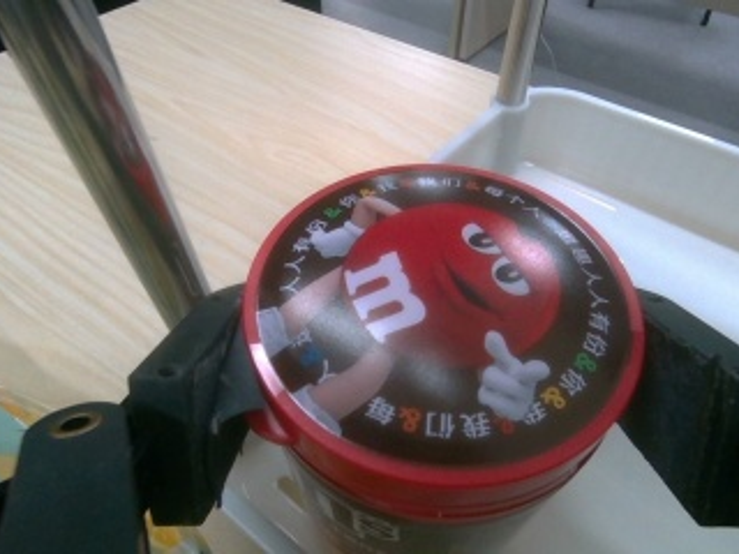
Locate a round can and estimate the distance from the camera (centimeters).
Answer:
[442, 347], 7.5 cm
